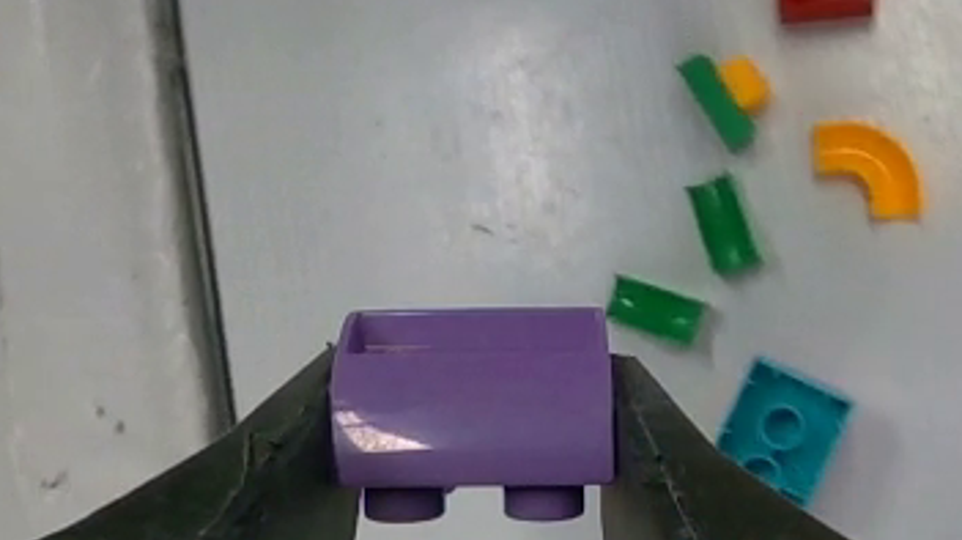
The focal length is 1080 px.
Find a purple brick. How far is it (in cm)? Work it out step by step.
Pixel: (472, 404)
Endpoints: (330, 415), (615, 415)
Size in pixels = 615 - 330 = 285 px
Real size: about 3.2 cm
Distance from the camera = focal length * real size / size in pixels = 1080 * 3.2 / 285 = 12.1 cm
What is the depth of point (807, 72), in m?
0.36
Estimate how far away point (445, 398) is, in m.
0.12
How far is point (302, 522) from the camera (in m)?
0.10
